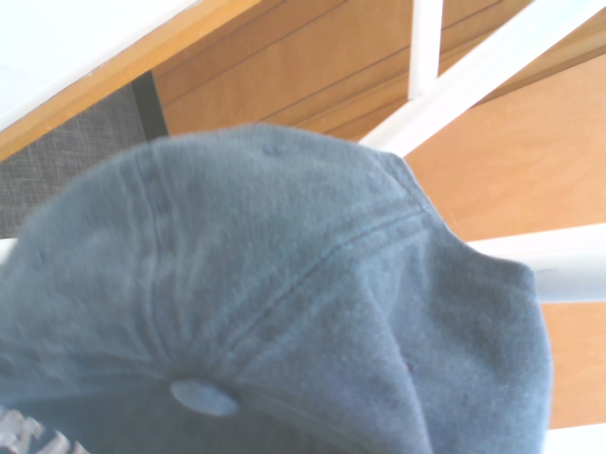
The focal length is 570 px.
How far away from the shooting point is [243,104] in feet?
7.208

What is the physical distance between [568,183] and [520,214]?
0.152m

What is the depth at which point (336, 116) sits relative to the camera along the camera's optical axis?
1980mm

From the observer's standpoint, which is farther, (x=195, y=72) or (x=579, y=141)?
(x=195, y=72)

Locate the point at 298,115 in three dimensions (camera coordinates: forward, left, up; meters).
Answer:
(2.066, 0.020, 0.381)

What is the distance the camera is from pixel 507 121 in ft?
5.425

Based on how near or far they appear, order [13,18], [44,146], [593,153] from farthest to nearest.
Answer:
[44,146]
[593,153]
[13,18]

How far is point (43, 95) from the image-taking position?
797 mm

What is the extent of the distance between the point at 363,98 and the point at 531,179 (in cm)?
60.4

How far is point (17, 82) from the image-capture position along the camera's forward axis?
74.6 centimetres

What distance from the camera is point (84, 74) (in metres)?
0.772

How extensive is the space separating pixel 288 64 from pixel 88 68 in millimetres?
1371

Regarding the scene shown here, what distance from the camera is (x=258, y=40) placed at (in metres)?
2.123

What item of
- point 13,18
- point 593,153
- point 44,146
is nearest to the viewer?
point 13,18

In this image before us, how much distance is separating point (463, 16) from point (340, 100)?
46.5 centimetres

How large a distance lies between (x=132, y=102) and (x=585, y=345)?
208.6cm

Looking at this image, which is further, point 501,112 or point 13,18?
point 501,112

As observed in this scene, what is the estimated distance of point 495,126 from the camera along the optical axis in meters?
1.670

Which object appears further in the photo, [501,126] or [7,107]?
[501,126]

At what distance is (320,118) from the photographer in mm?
2015

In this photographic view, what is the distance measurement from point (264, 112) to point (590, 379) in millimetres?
1410

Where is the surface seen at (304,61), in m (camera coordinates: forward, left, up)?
(2.027, -0.001, 0.567)

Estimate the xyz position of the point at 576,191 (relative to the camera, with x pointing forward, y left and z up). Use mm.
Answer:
(1583, -743, 82)
